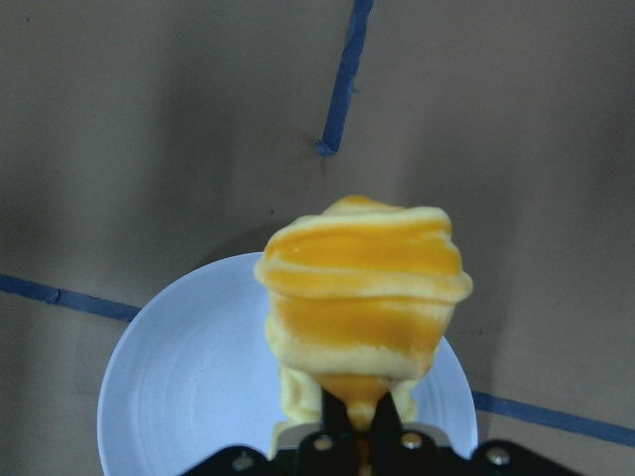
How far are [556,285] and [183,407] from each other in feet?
0.726

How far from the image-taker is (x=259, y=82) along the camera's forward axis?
0.250 metres

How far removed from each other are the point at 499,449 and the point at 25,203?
275 mm

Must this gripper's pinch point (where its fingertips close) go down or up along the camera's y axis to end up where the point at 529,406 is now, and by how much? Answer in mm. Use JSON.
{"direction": "down", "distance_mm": 36}

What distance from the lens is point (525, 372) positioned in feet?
0.838

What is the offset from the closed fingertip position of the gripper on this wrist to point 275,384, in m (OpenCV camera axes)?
(-0.038, 0.025, 0.102)

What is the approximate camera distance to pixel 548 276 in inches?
9.84

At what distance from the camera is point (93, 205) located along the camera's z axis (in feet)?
0.861

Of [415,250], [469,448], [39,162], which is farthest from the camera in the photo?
[39,162]

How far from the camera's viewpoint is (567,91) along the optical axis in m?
0.241

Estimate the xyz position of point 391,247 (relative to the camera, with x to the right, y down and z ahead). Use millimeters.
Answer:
(21, 4, 142)

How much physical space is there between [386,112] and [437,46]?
0.043m

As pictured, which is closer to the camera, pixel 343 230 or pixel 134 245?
pixel 343 230

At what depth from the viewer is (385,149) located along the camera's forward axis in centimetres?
24.9

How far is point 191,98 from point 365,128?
9.7cm

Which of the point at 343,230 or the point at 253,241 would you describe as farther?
the point at 253,241

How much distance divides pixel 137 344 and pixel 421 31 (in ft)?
0.740

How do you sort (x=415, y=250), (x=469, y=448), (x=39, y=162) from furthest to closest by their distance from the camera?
(x=39, y=162) > (x=469, y=448) > (x=415, y=250)

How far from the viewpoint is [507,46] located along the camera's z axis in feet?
0.788

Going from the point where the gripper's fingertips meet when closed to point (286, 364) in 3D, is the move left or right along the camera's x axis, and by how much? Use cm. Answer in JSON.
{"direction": "left", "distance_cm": 2.2}

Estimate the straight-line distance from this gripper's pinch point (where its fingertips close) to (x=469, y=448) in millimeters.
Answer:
111

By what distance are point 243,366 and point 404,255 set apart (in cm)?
15.7

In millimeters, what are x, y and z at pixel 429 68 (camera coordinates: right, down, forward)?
(56, -88, 244)

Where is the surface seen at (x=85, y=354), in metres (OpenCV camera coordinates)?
(-0.141, 0.071, 0.272)

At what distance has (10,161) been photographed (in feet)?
0.863

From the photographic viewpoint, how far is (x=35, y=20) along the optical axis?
0.255 m
